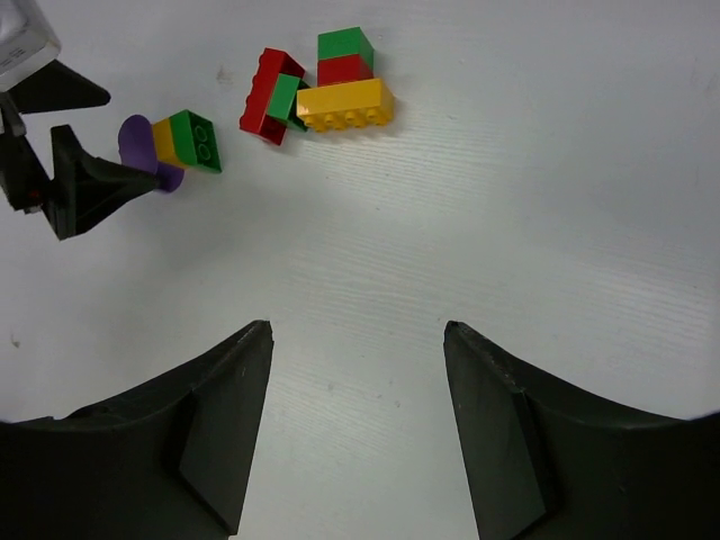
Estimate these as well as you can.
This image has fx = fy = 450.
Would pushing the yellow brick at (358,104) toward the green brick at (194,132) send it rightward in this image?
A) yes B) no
B
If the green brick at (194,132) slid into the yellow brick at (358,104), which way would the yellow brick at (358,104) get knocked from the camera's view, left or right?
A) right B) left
A
